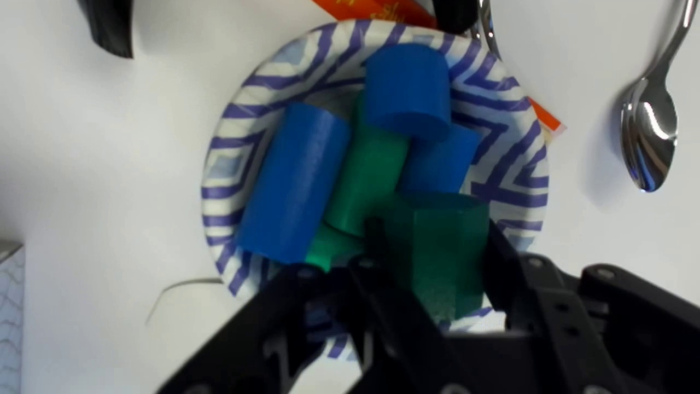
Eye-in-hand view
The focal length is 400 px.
<question>Could you work out the distance between the green cylinder at pixel <369, 172> and the blue-striped white bowl at pixel <232, 159>?</question>
<answer>0.055 m or so.</answer>
<question>How far into the scene is the spot at <51, 324>, counting from the camera?</question>
<answer>I'd say 0.199 m.</answer>
<question>Please tell me the depth of the spot at <503, 317> as seen from the camera.</question>
<answer>It's roughly 0.243 m from the lens.</answer>
